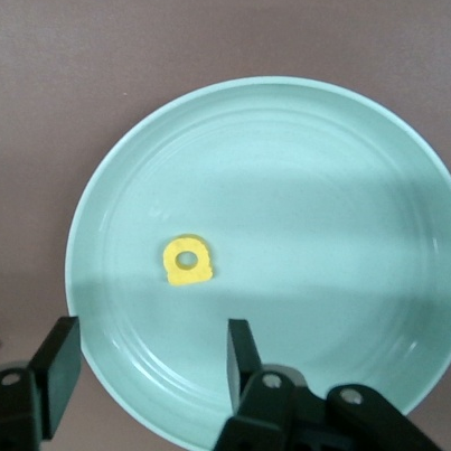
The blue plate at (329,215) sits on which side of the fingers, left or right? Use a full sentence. The blue plate at (329,215) lies to the gripper's right.
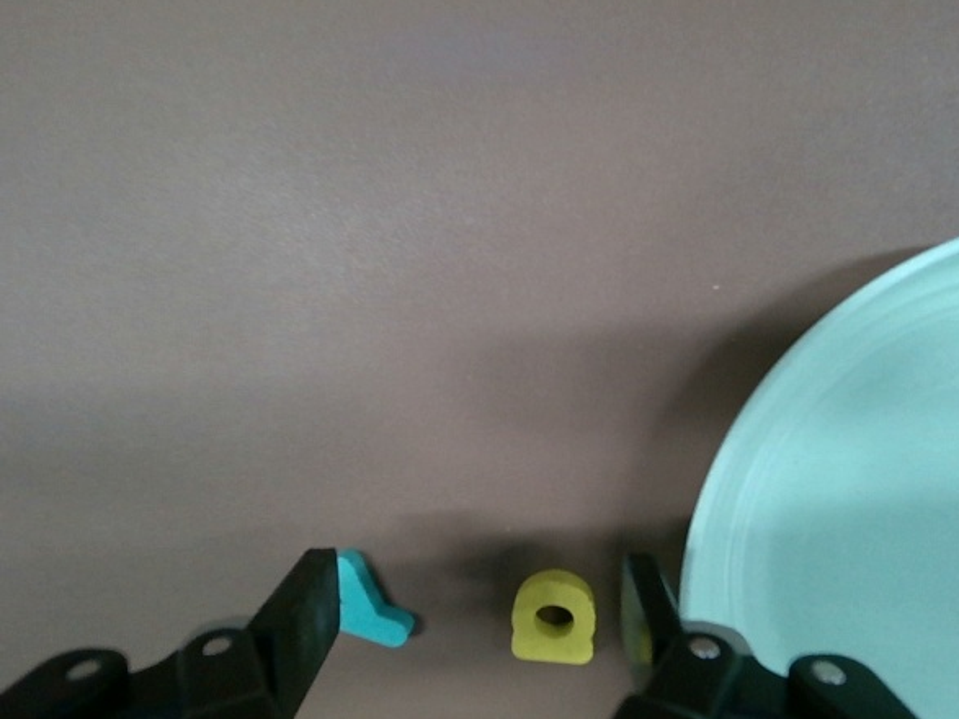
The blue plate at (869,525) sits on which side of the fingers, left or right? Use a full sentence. The blue plate at (869,525) lies to the gripper's right.
